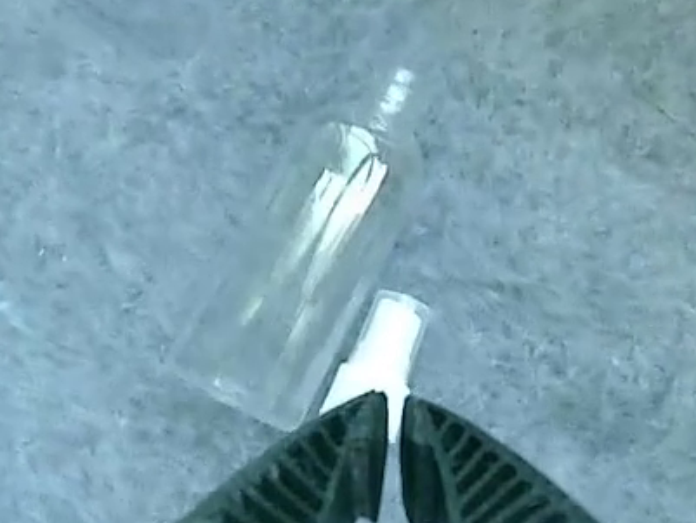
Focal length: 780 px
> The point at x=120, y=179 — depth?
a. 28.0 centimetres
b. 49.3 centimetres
a.
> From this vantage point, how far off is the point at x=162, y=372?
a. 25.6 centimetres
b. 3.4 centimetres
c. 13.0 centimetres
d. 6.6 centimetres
a.
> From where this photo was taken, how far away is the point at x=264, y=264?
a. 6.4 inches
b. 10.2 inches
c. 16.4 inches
b.
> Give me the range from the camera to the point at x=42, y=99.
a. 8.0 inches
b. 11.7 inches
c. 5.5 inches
b.
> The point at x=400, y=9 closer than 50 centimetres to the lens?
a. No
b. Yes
b.
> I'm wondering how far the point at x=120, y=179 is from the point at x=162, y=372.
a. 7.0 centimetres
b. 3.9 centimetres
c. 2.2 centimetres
a.
